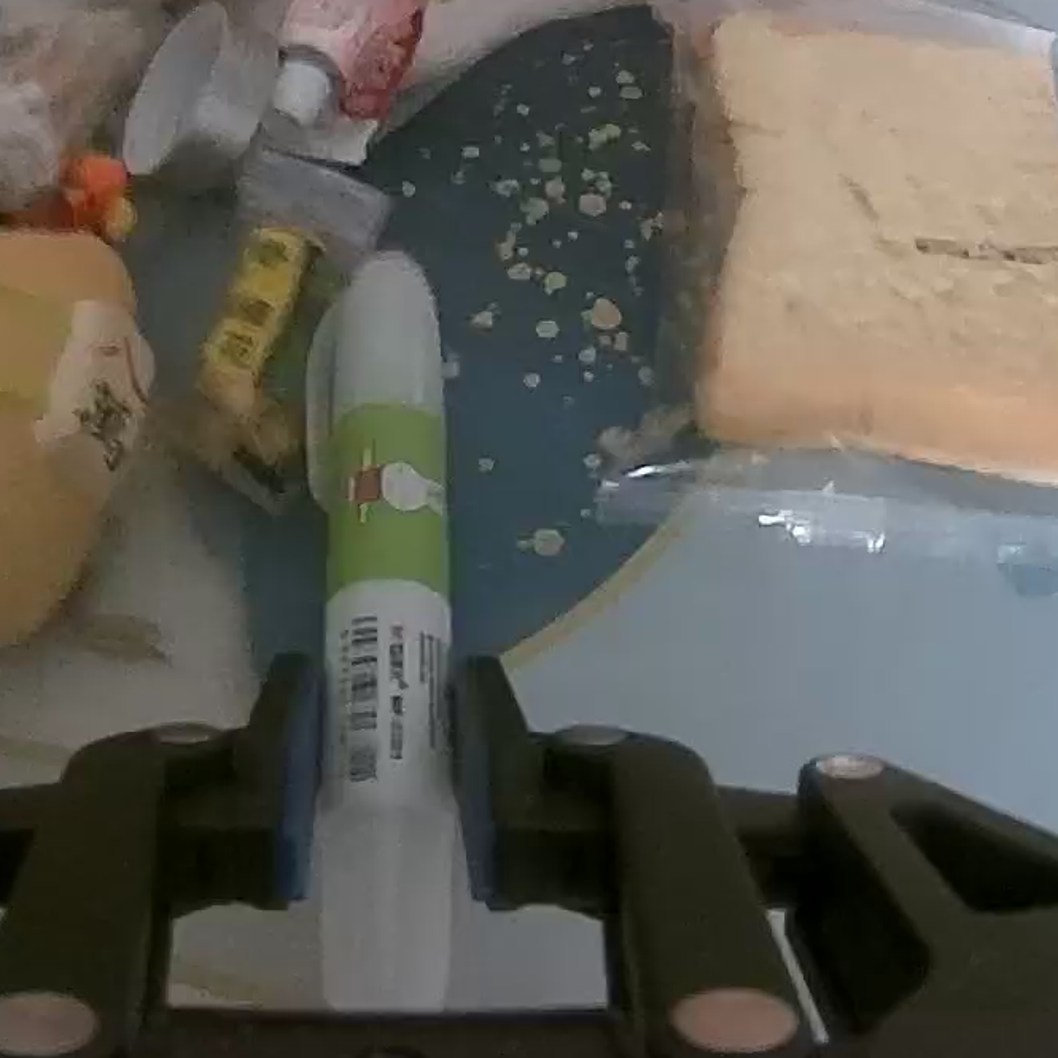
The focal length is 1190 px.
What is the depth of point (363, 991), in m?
0.12
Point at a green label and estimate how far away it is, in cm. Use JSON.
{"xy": [384, 449], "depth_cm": 15.1}
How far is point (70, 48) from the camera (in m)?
0.24
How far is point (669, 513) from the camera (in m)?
0.20
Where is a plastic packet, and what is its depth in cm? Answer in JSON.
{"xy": [314, 220], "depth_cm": 22.8}
